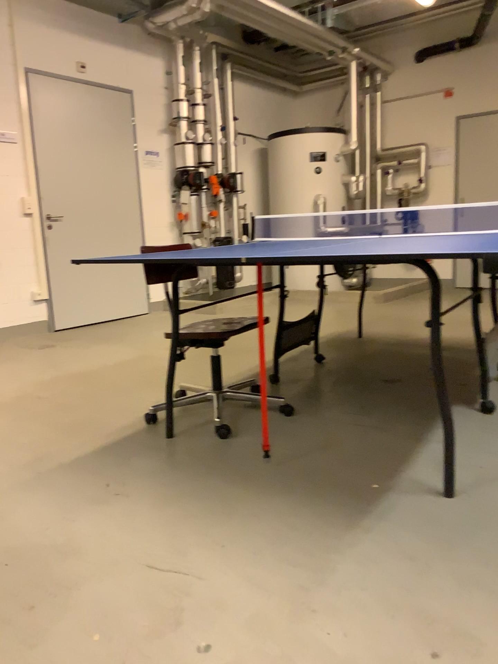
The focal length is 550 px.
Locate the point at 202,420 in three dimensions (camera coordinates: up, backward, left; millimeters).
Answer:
(-427, -2461, 204)

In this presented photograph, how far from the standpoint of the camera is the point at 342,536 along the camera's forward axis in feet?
4.90

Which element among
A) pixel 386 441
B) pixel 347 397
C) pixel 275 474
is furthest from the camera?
pixel 347 397

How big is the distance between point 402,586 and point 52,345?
3.56 m

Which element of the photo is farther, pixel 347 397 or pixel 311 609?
pixel 347 397

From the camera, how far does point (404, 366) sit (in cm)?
324

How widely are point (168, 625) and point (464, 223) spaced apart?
2.37 metres

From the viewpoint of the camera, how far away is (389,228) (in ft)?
9.50

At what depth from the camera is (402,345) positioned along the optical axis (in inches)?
148

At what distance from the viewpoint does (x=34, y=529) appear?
1610 millimetres

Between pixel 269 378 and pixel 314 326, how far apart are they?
437 mm

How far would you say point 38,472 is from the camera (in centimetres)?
199

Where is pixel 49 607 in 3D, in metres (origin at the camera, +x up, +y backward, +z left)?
(-0.65, -1.26, 0.45)

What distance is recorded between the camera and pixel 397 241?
160cm

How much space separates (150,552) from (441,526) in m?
0.80

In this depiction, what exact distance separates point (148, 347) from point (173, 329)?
1586 mm

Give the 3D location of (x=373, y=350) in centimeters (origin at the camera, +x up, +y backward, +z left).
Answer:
(-17, -365, -83)

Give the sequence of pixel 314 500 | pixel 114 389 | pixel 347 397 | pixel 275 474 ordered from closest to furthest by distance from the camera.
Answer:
pixel 314 500 < pixel 275 474 < pixel 347 397 < pixel 114 389

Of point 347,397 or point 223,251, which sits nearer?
point 223,251

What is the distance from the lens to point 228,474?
1.91m

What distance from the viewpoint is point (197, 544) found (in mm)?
1488

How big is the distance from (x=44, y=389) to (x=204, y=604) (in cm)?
213

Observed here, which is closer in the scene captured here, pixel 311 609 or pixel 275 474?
pixel 311 609
